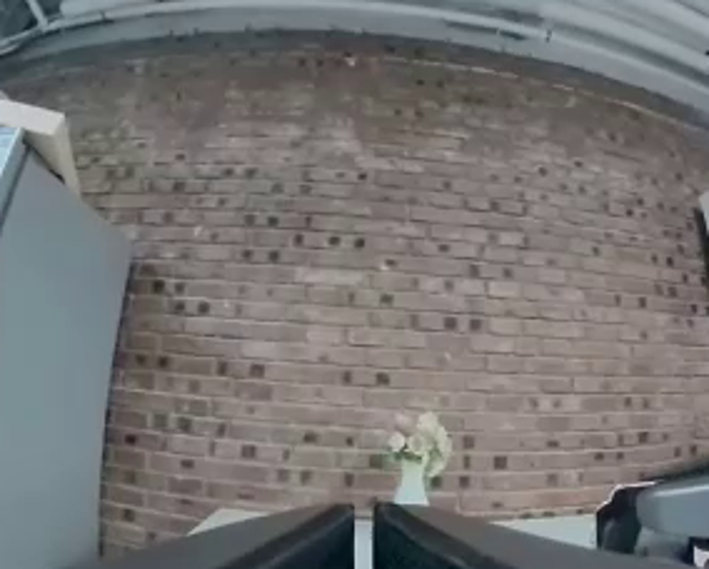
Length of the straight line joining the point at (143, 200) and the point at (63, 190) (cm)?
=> 49.4 cm
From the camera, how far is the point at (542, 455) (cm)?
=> 103.6 cm or so.
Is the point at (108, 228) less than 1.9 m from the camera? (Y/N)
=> Y.
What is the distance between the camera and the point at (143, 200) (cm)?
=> Around 124.6 cm.
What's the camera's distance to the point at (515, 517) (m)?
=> 0.974 m.
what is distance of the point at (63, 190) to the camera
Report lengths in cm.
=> Approximately 76.2 cm.
